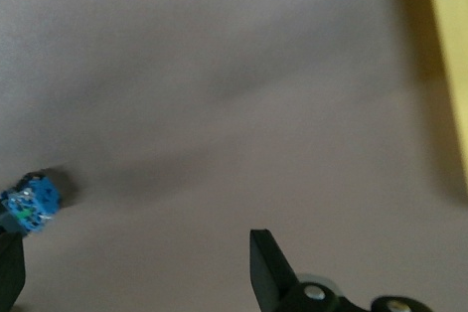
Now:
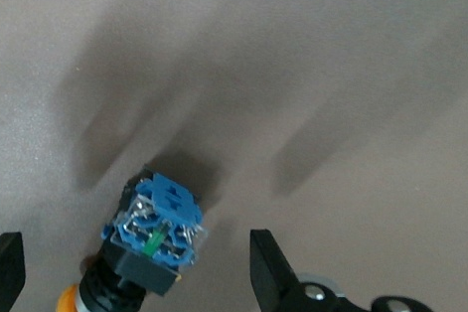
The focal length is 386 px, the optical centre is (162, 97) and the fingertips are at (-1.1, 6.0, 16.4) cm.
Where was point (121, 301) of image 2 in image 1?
out of view
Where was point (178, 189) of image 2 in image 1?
[52, 190]
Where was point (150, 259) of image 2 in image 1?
[18, 220]
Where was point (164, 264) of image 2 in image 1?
[23, 226]
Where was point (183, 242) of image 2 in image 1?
[39, 220]
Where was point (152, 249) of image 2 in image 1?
[21, 216]
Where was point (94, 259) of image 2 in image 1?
out of view
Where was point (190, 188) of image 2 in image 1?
[60, 192]
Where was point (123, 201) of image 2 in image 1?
[19, 184]
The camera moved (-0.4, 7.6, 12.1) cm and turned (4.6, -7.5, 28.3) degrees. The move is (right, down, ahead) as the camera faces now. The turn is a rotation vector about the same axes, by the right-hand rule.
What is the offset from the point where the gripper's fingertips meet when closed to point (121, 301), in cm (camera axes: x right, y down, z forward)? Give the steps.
Same point in image 1: out of view, so can't triangulate
Estimated depth ≈ 16.5 cm
Right of the camera = (x - centre x) × depth / focal length = (121 - 162) × 16.5 / 386 = -1.8 cm
Down from the camera = (y - centre y) × depth / focal length = (301 - 97) × 16.5 / 386 = 8.7 cm
From the fingertips = (right, down, depth) - fingertips = (-1.8, 8.7, 16.5) - (-1.1, 6.0, 16.4) = (-0.7, 2.7, 0.1) cm
Between the fingers? no
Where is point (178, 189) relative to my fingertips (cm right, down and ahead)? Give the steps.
Same point in image 1: (52, 190)
Lens distortion: small
With the camera's turn undone = (52, 190) rotated by (-4.6, 7.5, -28.3) degrees = (165, 250)
Disparity in y = 250 - 189 = 61 px
Pixels from centre = 250 - 97 = 153 px
Depth = (focal length × move down - pixels from centre × move ahead) / disparity = (386 × 7.6 - 153 × 12.1) / 61 = (2933.6 - 1851.3) / 61 = 1082.3 / 61 = 17.7 cm
Right of the camera = (x - centre x) × depth / focal length = (178 - 162) × 17.7 / 386 = 0.7 cm
Down from the camera = (y - centre y) × depth / focal length = (189 - 97) × 17.7 / 386 = 4.2 cm
From the fingertips = (right, down, depth) - fingertips = (0.7, 4.2, 17.7) - (-1.1, 6.0, 16.4) = (1.8, -1.8, 1.3) cm
Between the fingers? maybe
